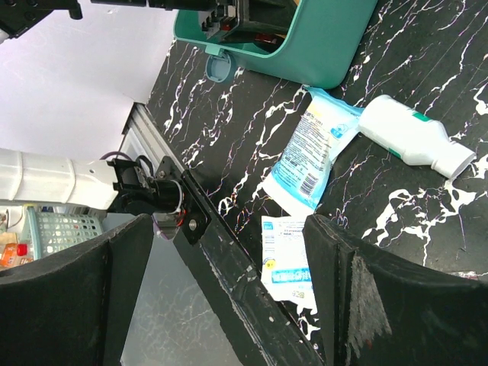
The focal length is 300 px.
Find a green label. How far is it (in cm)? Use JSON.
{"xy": [417, 114], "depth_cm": 27.3}
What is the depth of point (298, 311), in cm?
38.3
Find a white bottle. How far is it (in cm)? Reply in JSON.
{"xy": [417, 139], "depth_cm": 26.6}
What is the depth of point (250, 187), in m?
0.458
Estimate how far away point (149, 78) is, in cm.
71.5
